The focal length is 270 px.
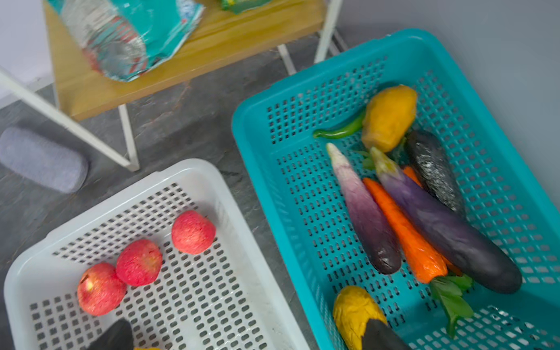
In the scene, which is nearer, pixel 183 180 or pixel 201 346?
pixel 183 180

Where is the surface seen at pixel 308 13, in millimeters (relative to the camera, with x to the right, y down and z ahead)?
(27, -153, 284)

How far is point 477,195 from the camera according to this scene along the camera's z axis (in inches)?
13.95

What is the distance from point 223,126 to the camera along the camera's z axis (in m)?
0.426

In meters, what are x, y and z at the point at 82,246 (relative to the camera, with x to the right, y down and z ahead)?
(-0.239, 0.080, 0.300)

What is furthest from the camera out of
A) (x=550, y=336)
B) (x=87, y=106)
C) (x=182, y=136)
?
(x=182, y=136)

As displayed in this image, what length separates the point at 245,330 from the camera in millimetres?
347

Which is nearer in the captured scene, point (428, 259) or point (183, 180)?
point (183, 180)

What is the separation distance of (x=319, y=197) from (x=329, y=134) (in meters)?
0.088

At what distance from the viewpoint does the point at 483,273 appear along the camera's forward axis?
32.2cm

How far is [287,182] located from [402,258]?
17.9 centimetres

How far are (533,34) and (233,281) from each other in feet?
1.311

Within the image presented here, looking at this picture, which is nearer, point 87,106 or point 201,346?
point 87,106

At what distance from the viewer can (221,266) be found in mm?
365

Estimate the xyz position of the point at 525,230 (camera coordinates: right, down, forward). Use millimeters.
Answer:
(256, 56, 319)

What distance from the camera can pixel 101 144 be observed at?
0.307 metres

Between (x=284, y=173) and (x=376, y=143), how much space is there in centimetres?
12.9

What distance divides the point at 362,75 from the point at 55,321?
46.6cm

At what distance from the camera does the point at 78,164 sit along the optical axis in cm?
37.2

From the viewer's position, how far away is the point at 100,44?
238mm

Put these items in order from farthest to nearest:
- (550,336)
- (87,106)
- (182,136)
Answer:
(182,136) → (550,336) → (87,106)

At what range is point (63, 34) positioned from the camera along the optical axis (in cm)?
27.2

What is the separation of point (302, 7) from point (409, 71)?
0.175 m
